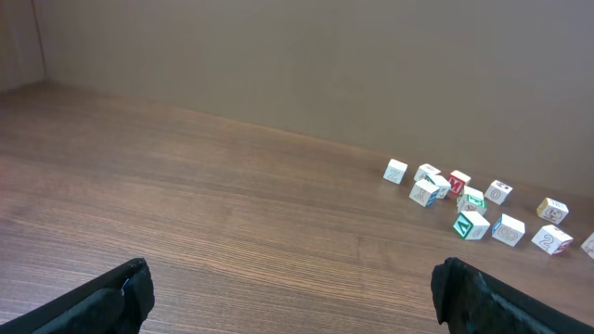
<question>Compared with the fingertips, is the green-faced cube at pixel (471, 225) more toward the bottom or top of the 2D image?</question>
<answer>Top.</answer>
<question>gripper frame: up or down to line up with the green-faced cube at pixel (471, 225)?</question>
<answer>Down.</answer>
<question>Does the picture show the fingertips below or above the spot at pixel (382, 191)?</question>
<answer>Below.</answer>
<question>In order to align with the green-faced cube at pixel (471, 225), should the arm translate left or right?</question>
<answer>Right.</answer>
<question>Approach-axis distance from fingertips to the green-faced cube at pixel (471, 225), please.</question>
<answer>0.27 m.</answer>
